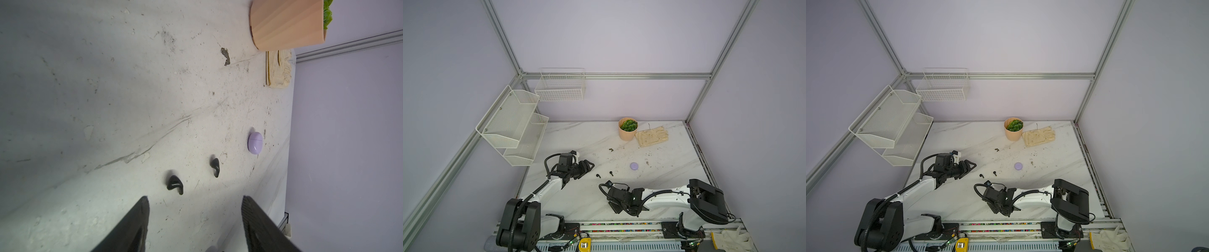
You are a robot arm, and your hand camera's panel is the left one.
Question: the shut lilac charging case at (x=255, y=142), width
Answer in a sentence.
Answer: I'd say 3.7 centimeters.

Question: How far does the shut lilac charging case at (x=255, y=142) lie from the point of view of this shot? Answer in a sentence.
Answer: It's 31.9 centimeters away.

